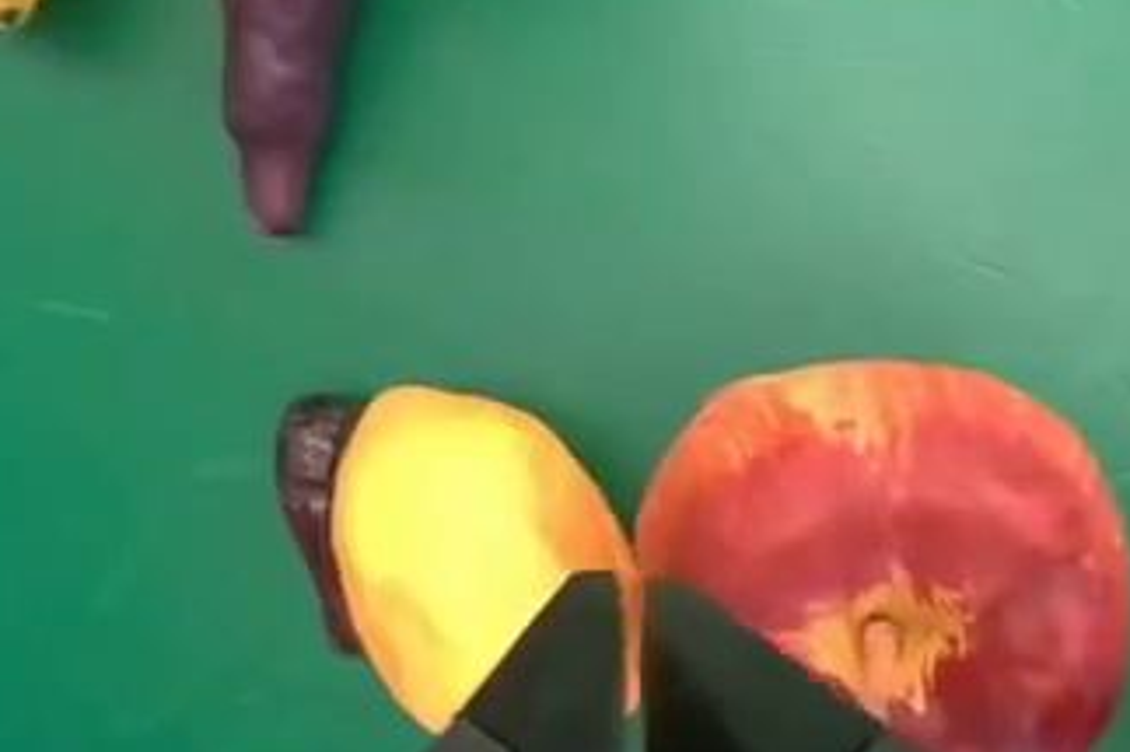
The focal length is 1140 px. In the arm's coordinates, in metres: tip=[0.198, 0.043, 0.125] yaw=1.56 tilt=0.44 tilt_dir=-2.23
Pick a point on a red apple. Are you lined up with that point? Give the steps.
Red apple: pixel (907, 557)
Where the gripper would land: (742, 522)
Offset right in the image ≈ 0.022 m
Offset up in the image ≈ -0.003 m
Image right, in the arm's axes = (cos(yaw), sin(yaw)) = (cos(1.56), sin(1.56)) = (0.011, 1.000)
Image up, in the arm's axes = (-sin(yaw), cos(yaw)) = (-1.000, 0.011)
Move = offset right × image right + offset up × image up = 0.022 × (0.011, 1.000) + (-0.003) × (-1.000, 0.011) = (0.003, 0.022) m
New position = tip + move = (0.198, 0.043) + (0.003, 0.022) = (0.201, 0.065) m
Length of the move = √(0.003² + 0.022²) = 0.022 m
Lined up (within 0.02 m)? 0.022 ≥ 0.02, so no
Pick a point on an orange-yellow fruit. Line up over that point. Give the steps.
Orange-yellow fruit: pixel (453, 529)
Where the gripper would land: (742, 522)
Offset right in the image ≈ -0.056 m
Offset up in the image ≈ -0.010 m
Image right, in the arm's axes = (cos(yaw), sin(yaw)) = (cos(1.56), sin(1.56)) = (0.011, 1.000)
Image up, in the arm's axes = (-sin(yaw), cos(yaw)) = (-1.000, 0.011)
Move = offset right × image right + offset up × image up = -0.056 × (0.011, 1.000) + (-0.010) × (-1.000, 0.011) = (0.009, -0.056) m
New position = tip + move = (0.198, 0.043) + (0.009, -0.056) = (0.207, -0.013) m
Length of the move = √(0.009² + (-0.056)²) = 0.057 m
Lined up before moving (within 0.02 m)? 0.057 ≥ 0.02, so no
